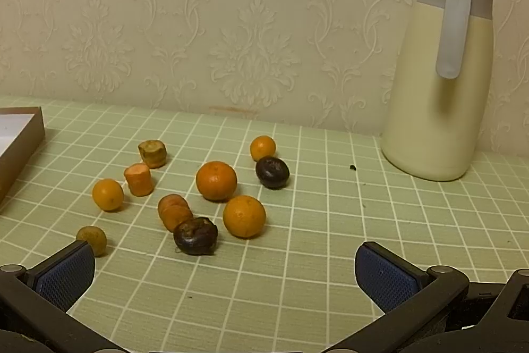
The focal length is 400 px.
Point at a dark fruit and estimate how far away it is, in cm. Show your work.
Location: (272, 171)
Endpoints: (264, 156), (280, 187)
Size in the image = √((280 - 264)² + (187 - 156)²) = 35 px
Physical size ≈ 4.0 cm
Depth = focal length × physical size / size in the image = 400 × 4.0 / 35 = 45.7 cm
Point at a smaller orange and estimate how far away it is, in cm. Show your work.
Location: (245, 217)
Endpoints: (225, 207), (263, 226)
Size in the image = √((263 - 225)² + (226 - 207)²) = 42 px
Physical size ≈ 4.0 cm
Depth = focal length × physical size / size in the image = 400 × 4.0 / 42 = 38.1 cm
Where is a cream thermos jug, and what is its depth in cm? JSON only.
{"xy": [440, 90], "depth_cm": 42.3}
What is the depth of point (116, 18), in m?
0.62
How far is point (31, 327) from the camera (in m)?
0.07
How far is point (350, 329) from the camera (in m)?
0.28
